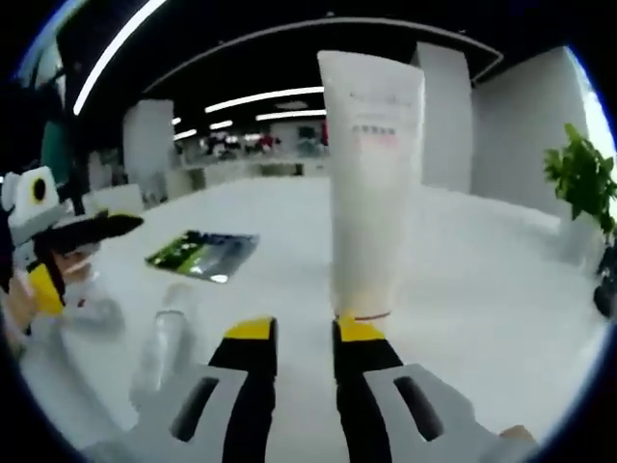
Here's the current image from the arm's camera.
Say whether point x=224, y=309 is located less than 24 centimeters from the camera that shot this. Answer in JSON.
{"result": true}
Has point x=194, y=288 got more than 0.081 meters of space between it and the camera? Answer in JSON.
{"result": true}
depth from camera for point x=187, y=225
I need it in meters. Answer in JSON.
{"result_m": 0.384}
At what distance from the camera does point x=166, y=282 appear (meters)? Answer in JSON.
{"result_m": 0.205}
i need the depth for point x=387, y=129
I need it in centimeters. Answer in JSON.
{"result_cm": 7.9}
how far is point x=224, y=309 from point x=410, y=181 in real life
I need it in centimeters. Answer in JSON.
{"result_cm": 18.4}
